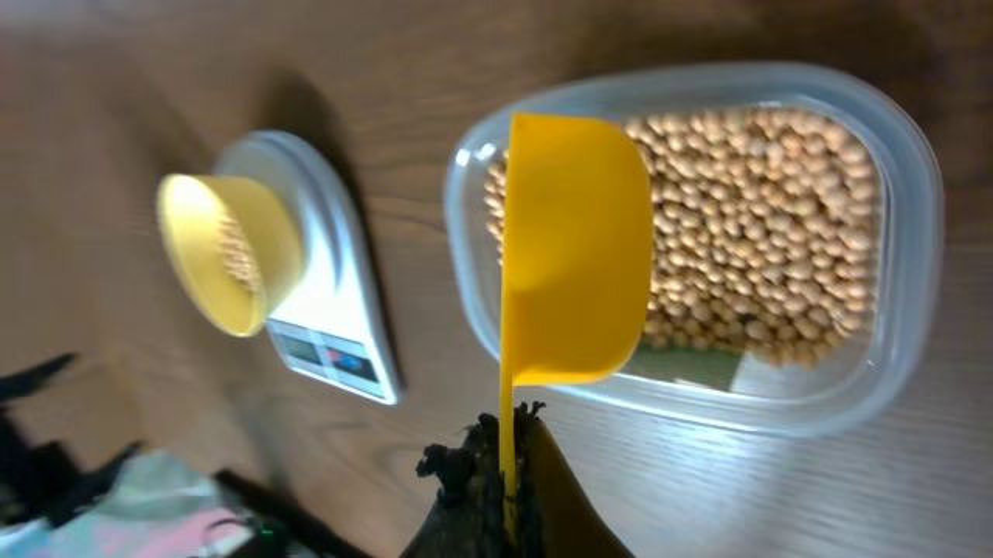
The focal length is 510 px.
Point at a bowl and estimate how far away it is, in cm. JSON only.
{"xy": [194, 237], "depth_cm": 38.4}
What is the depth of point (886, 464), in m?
0.217
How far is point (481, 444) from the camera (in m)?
0.086
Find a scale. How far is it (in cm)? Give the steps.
Location: (326, 327)
Edge pixels: (265, 130), (353, 392)
Size in the image = √((353 - 265)² + (392 - 130)²) = 276 px
Actual size ≈ 22.2 cm
Distance = focal length · actual size / size in the image = 510 · 22.2 / 276 = 41.0 cm
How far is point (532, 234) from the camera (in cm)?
9.5
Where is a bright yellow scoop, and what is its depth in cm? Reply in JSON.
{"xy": [577, 225], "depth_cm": 9.7}
